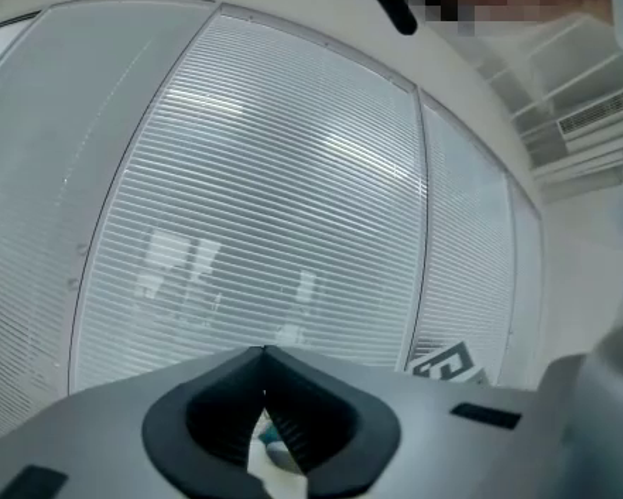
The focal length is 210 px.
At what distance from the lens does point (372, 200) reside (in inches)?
29.34

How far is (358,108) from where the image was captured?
0.785 meters

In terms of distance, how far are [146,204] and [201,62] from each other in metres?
0.541

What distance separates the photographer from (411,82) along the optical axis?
1.007 meters

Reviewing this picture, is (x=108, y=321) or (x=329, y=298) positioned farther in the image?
(x=329, y=298)

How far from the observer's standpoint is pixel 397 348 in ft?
2.427

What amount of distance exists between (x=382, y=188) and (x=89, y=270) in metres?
0.940

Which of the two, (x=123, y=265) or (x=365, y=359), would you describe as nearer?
(x=123, y=265)

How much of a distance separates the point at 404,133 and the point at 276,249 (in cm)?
79.7

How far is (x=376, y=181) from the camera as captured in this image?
765 mm

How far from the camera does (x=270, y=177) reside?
590 mm

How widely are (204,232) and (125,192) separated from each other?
239mm

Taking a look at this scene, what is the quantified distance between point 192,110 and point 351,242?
0.634 meters

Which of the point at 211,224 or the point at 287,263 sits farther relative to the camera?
the point at 287,263

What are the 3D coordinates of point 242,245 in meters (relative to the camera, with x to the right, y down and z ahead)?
(-0.180, -0.011, 0.535)

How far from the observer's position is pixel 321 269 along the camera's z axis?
63.1cm

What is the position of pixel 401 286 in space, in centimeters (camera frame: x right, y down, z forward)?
(33.0, 13.1, 76.5)

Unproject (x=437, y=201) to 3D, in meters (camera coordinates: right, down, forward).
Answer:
(0.562, -0.208, 0.905)

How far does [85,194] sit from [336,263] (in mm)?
733

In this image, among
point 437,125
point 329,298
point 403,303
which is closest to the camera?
point 329,298

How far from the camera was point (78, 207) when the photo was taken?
330 mm

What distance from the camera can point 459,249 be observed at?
3.110ft

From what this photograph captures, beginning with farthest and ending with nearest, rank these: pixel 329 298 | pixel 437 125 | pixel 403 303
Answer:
pixel 437 125 > pixel 403 303 > pixel 329 298
